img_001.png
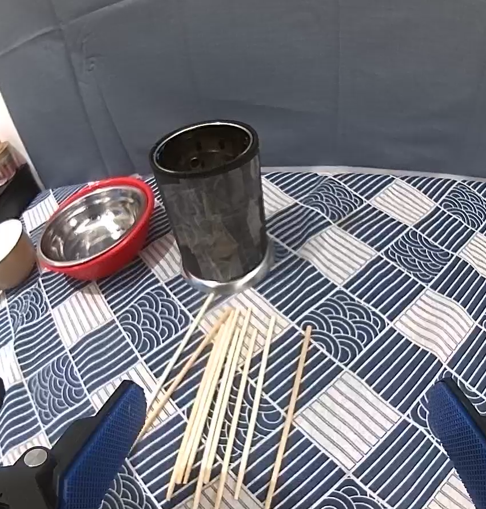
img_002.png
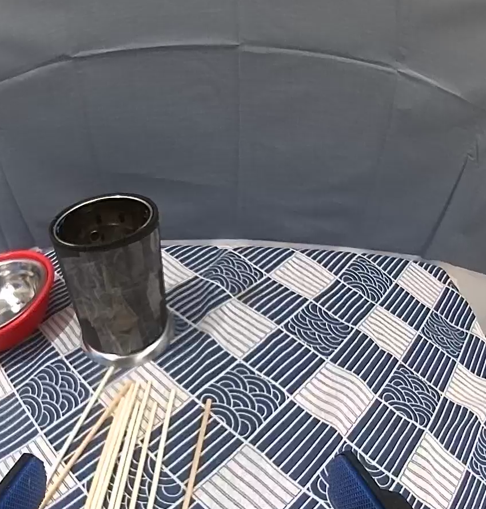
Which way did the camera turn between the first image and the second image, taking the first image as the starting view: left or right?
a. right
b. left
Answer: a
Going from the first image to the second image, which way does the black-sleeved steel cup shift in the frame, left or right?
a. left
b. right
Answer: a
